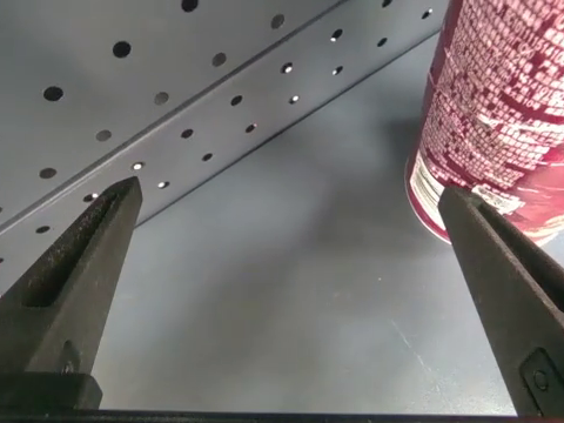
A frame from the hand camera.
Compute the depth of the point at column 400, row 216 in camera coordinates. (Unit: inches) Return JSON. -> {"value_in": 6.8}
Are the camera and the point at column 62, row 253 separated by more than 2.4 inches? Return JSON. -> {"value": true}
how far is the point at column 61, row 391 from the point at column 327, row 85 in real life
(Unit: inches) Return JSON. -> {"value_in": 6.5}
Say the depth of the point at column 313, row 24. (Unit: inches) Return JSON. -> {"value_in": 6.3}
